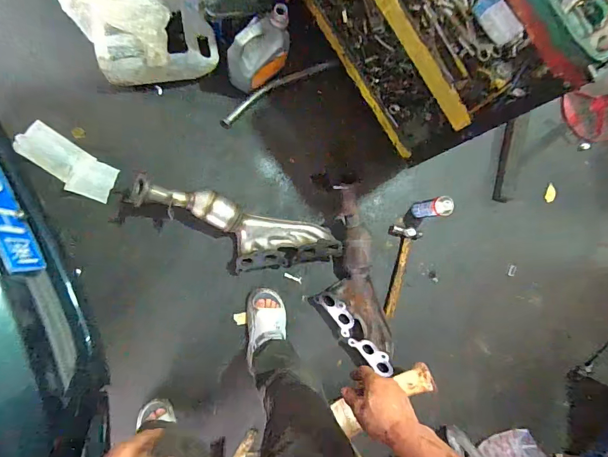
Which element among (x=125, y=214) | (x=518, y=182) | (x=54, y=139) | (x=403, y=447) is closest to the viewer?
(x=403, y=447)

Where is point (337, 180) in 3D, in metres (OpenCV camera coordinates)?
(0.112, -0.167, 1.361)

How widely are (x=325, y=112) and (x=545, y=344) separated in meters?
1.21

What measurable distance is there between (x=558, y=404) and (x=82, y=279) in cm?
179.6

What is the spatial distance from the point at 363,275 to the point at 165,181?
2.490 feet

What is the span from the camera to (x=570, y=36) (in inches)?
26.05

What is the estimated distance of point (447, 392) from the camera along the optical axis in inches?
62.62

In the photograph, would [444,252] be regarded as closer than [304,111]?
No

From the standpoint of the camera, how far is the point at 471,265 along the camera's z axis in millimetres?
1641

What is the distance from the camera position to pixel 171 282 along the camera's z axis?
1.35 meters

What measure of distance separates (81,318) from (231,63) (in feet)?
2.86

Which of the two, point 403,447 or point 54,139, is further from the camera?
point 54,139

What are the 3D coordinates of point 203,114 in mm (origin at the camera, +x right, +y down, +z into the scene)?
(-349, -391, 1304)

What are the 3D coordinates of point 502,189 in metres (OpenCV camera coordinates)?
(0.755, -0.149, 1.564)

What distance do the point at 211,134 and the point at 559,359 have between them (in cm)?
155.9

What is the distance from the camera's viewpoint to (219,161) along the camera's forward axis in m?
1.34

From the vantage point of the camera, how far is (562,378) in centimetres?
153.5

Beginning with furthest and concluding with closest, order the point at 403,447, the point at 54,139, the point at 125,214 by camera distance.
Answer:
the point at 125,214 → the point at 54,139 → the point at 403,447

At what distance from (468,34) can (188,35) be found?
2.570 ft

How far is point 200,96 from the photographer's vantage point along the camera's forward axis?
1.29 meters

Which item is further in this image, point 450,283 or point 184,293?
point 450,283

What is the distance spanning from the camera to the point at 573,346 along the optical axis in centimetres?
150.3

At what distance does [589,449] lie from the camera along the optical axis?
4.819ft
